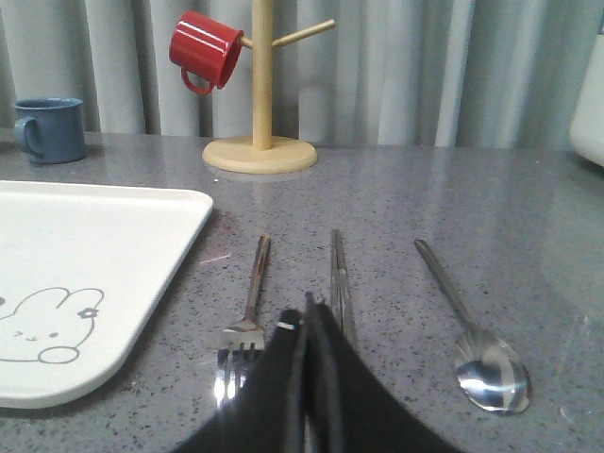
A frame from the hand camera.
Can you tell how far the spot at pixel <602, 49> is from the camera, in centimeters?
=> That's 54.6 cm.
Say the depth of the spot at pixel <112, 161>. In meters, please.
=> 0.575 m, roughly.
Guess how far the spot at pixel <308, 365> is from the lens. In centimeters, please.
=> Estimated at 9.0 cm.
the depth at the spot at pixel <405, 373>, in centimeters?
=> Approximately 24.2 cm.
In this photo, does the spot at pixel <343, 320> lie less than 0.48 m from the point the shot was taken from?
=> yes
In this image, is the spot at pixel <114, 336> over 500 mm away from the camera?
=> no
